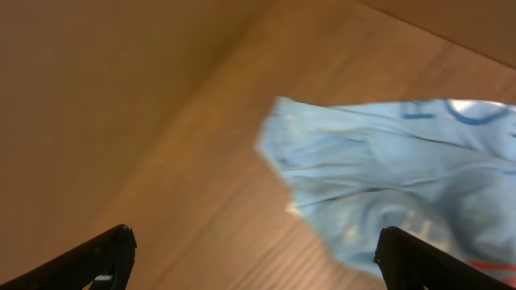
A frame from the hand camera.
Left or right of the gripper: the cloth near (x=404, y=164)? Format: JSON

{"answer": "right"}

